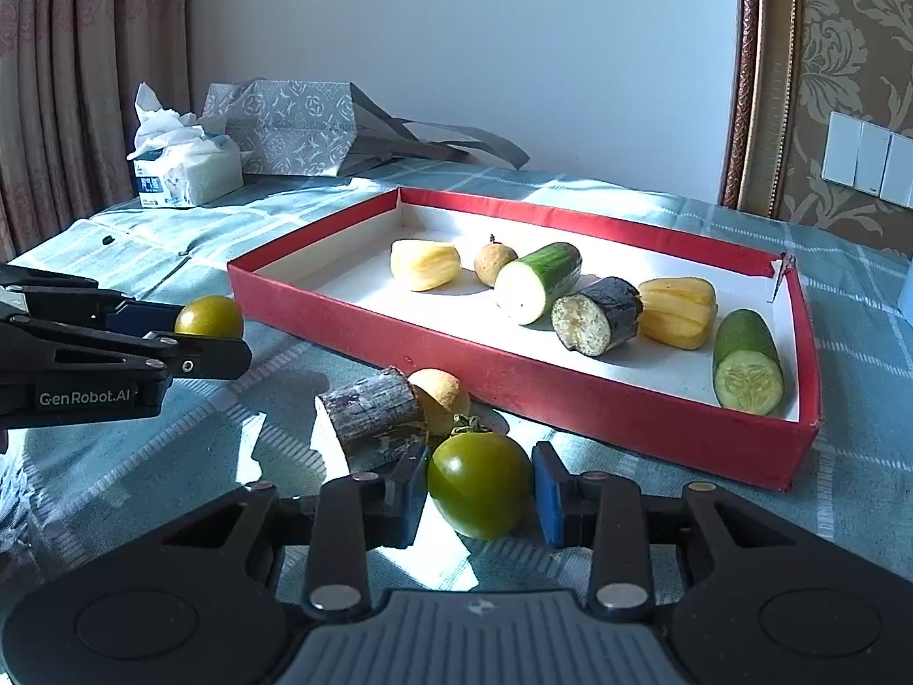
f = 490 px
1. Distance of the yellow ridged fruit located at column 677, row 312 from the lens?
Approx. 24.5 centimeters
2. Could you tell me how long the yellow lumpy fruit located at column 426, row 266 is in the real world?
Approx. 4.4 centimeters
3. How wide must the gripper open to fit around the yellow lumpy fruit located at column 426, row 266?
Approx. 3.1 centimeters
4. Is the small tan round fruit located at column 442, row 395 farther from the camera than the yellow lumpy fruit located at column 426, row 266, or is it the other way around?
The yellow lumpy fruit
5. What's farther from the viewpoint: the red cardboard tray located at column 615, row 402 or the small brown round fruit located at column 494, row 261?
The small brown round fruit
